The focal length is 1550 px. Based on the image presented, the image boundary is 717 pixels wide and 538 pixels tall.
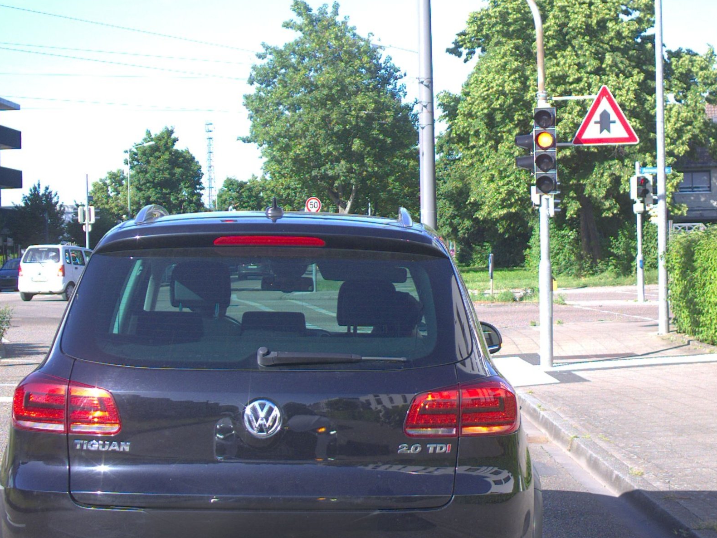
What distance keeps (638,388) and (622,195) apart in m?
33.5

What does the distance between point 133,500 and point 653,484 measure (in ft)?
18.6

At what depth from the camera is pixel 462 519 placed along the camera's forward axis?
15.4 ft

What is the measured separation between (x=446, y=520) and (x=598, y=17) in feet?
150

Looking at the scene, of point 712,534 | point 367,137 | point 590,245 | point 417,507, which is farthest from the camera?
point 367,137

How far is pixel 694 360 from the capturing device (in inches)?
773

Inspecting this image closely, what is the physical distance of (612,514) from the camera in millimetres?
9328

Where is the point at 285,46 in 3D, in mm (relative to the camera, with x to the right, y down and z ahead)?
(-3230, -9793, 68875)

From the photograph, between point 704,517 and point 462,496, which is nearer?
point 462,496

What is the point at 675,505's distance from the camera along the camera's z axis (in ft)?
29.1

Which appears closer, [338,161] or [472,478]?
[472,478]

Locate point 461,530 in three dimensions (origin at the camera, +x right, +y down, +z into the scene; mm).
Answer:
(317, 800, 4790)

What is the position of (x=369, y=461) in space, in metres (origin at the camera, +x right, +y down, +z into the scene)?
(0.03, 0.58, 4.68)

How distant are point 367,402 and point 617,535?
13.7 feet

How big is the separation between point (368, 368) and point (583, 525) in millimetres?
4510

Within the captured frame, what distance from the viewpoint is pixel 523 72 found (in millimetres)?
49123

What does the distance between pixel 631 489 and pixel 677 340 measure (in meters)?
13.2

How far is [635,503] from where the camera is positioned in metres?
9.63

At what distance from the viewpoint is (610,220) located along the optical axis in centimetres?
5300

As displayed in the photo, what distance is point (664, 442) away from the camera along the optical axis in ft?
38.2

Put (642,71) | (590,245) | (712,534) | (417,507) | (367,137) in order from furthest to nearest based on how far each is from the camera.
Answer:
(367,137) → (590,245) → (642,71) → (712,534) → (417,507)

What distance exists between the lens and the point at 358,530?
4675mm

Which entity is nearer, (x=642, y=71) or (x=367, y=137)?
(x=642, y=71)
